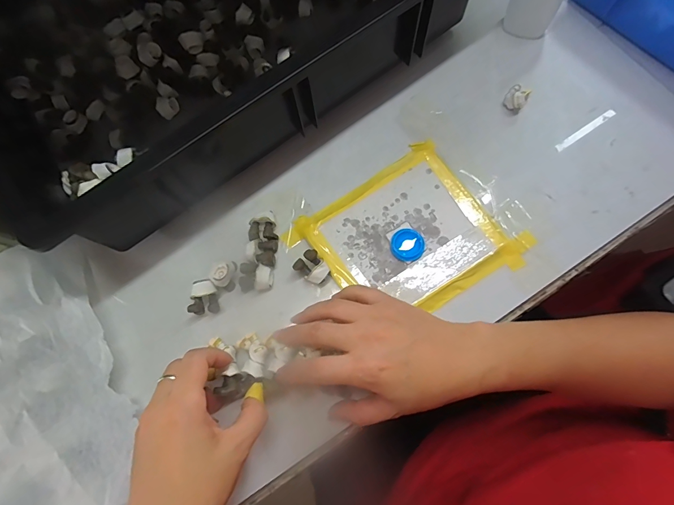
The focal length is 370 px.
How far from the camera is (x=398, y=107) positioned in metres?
0.383

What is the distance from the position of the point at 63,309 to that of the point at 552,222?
1.417ft

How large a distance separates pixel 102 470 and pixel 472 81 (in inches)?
18.69

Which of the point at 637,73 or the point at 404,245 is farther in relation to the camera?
the point at 637,73

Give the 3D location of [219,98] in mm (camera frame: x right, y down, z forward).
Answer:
(-114, -150, 359)

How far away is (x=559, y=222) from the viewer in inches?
13.16

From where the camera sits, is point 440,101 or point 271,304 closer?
point 271,304

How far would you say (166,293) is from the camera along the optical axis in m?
0.342

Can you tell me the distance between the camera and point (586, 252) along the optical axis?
0.330 m

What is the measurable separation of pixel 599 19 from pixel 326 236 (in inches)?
14.62

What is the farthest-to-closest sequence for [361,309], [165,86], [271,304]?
[165,86] > [271,304] > [361,309]

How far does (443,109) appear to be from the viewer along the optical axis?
37.6 centimetres

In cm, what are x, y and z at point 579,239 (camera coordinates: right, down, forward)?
(21.7, -1.2, 33.1)

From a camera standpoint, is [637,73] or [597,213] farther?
[637,73]

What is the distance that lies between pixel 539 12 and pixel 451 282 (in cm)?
28.9

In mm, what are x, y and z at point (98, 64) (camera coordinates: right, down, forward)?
(-242, -190, 374)

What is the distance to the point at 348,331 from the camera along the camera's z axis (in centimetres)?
26.8

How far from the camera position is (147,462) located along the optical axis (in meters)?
0.223

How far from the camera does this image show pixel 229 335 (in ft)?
1.063

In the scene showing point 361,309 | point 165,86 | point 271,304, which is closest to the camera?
point 361,309

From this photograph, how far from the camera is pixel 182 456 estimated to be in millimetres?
222

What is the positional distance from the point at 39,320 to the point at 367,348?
27.2 cm

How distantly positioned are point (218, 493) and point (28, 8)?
49.0 cm
